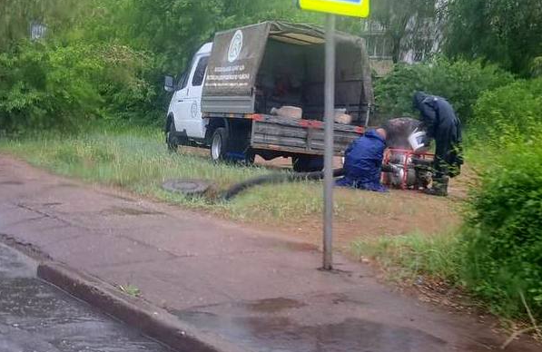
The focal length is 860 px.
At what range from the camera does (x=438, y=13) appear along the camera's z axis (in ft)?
97.5

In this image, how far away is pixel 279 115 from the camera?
15.4 meters

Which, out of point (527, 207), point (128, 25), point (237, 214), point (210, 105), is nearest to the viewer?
point (527, 207)

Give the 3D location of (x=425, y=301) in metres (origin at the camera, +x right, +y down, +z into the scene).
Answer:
(1.18, 0.97, 6.65)

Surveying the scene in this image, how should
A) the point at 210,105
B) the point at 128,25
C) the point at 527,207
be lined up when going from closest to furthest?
the point at 527,207 < the point at 210,105 < the point at 128,25

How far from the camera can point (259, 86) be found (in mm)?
16750

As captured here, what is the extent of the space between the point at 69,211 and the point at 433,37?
74.9 feet

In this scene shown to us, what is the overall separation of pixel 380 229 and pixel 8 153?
32.6 ft

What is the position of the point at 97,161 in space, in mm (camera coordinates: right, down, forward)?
(-3009, -261, 14747)

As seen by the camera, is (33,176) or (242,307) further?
(33,176)

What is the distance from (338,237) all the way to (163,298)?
122 inches

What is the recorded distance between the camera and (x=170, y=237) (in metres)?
8.67

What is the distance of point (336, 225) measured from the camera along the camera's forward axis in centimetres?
973

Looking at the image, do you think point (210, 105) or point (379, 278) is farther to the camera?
point (210, 105)

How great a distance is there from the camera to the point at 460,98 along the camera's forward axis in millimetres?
23718

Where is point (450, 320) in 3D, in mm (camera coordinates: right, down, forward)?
(1278, 1033, 6162)

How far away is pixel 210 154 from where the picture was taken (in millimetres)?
17542

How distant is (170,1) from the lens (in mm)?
24416

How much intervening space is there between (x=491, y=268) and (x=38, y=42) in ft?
46.6

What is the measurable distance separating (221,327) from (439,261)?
219 cm

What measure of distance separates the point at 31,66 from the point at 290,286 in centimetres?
1285

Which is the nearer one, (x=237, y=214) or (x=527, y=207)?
(x=527, y=207)

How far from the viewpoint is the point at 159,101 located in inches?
1051
